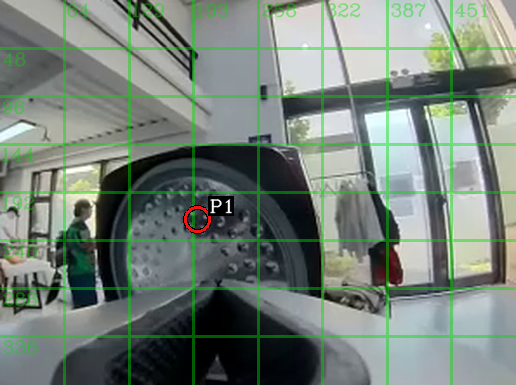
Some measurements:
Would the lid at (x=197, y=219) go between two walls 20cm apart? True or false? true
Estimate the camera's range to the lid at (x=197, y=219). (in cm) 25.8cm
